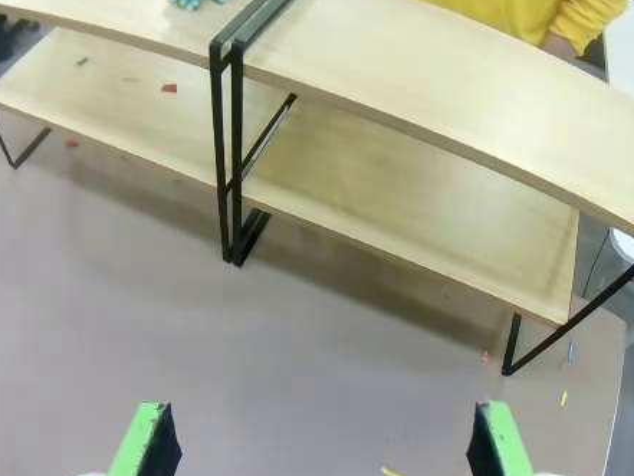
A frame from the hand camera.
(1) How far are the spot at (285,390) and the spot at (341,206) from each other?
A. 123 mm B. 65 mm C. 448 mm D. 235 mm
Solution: D.
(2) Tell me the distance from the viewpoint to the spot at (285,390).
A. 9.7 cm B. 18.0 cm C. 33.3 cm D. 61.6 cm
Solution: D.
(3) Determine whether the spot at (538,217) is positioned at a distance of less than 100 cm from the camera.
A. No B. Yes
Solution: B.
